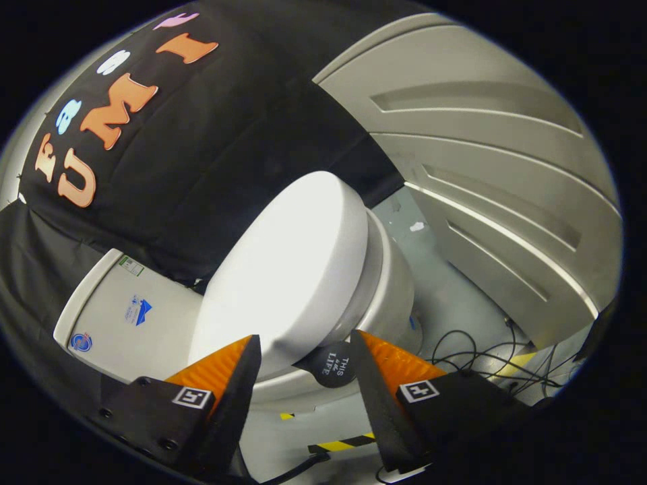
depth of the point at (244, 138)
82.9 centimeters.
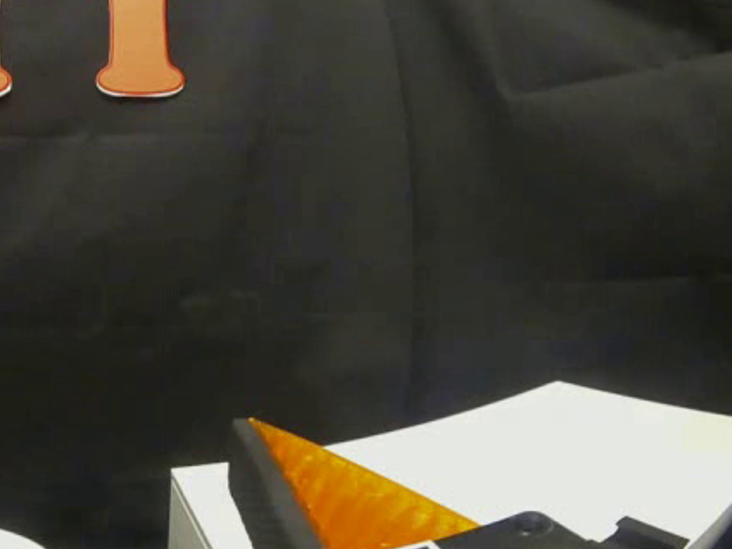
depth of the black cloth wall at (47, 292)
96.5 centimeters.
